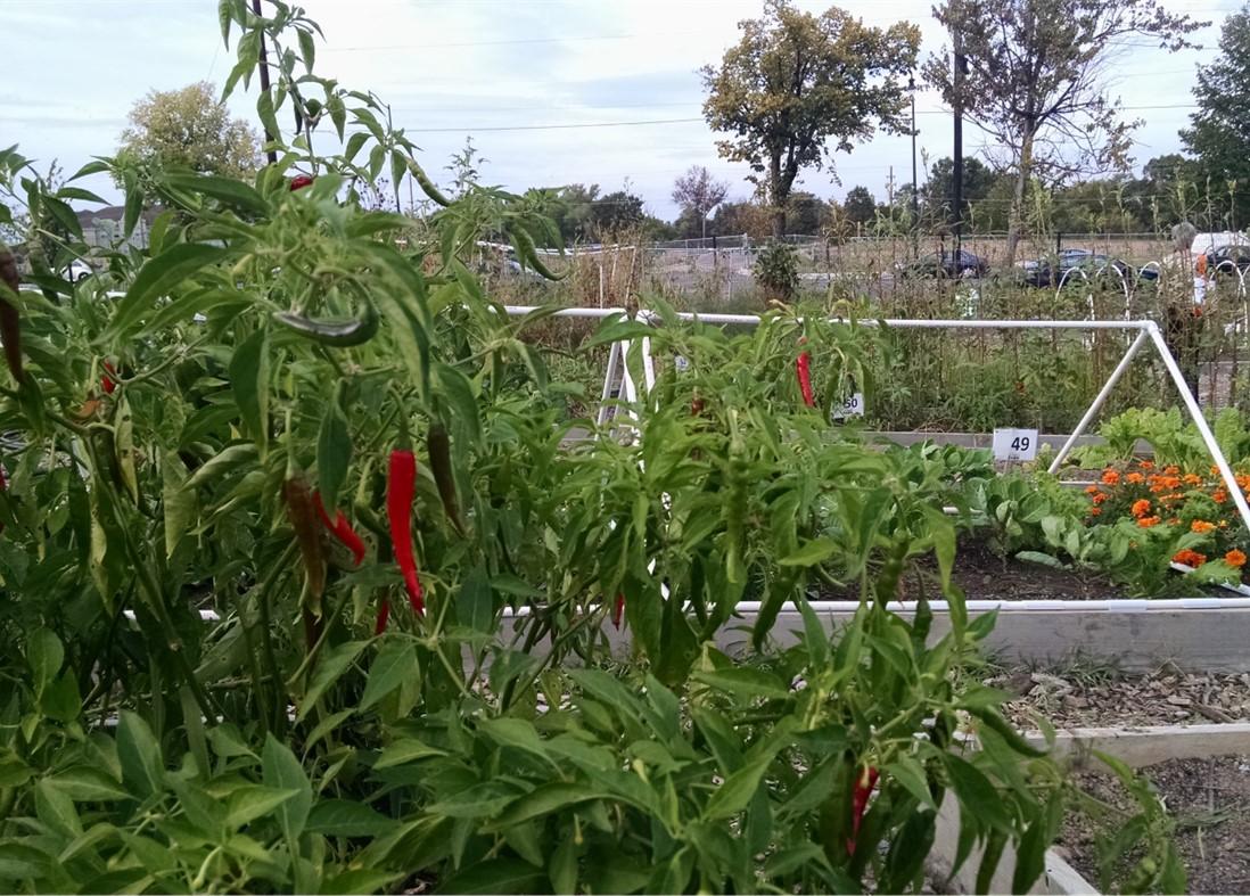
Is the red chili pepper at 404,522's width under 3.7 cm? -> Yes
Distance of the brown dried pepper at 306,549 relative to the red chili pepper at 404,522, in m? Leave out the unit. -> 0.076
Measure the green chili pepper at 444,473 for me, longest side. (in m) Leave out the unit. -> 0.085
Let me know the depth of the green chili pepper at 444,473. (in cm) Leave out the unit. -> 126.4
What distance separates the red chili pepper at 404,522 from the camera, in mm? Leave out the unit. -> 1265
